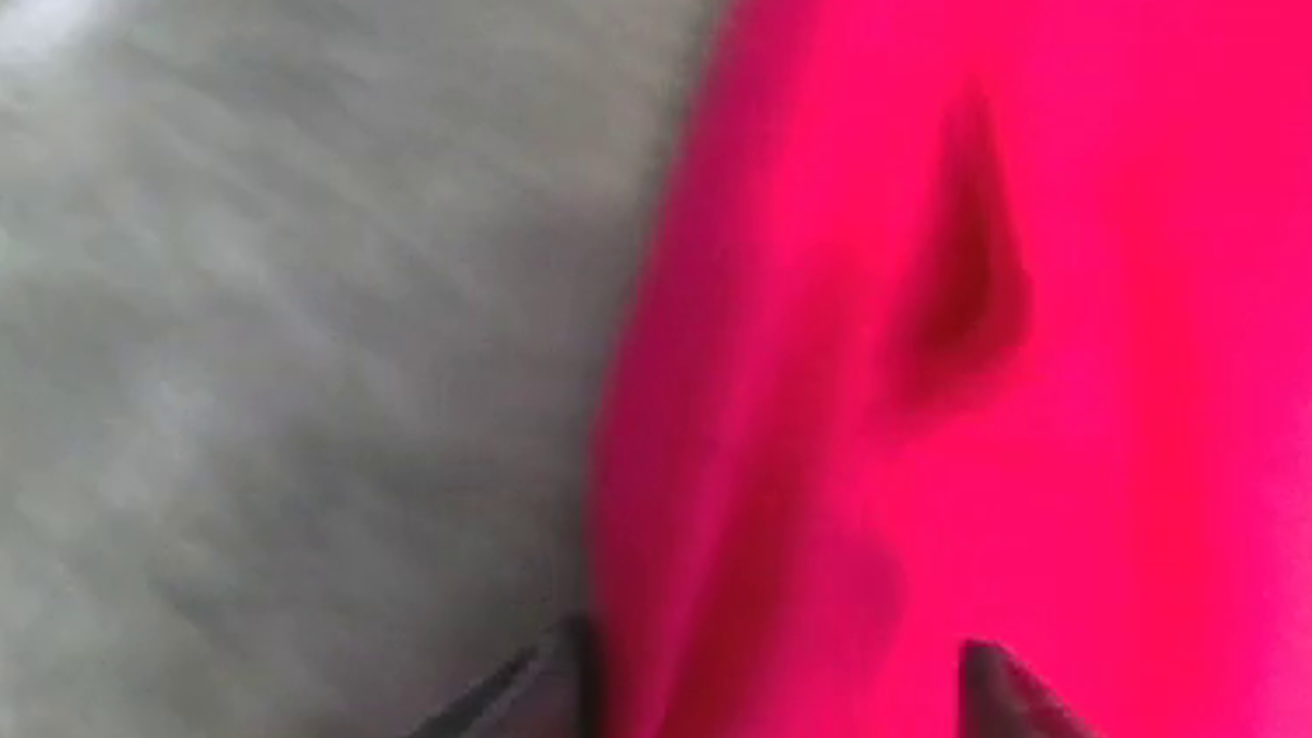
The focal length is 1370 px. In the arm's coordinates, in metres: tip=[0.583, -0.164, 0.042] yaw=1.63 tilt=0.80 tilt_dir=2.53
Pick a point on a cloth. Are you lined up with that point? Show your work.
Cloth: pixel (1264, 257)
Going straight down, the gripper lands at: (738, 641)
Gap right in the picture ≈ 0.081 m
Gap up in the picture ≈ 0.039 m
Picture right, in the arm's axes = (cos(yaw), sin(yaw)) = (cos(1.63), sin(1.63)) = (-0.059, 0.998)
Picture up, in the arm's axes = (-sin(yaw), cos(yaw)) = (-0.998, -0.059)
Move = gap right × picture right + gap up × picture up = 0.081 × (-0.059, 0.998) + 0.039 × (-0.998, -0.059) = (-0.044, 0.079) m
Goal = tip + move = (0.583, -0.164) + (-0.044, 0.079) = (0.539, -0.085) m
Distance to move = √((-0.044)² + 0.079²) = 0.090 m
Lined up (within 0.02 m)? 0.090 ≥ 0.02, so no
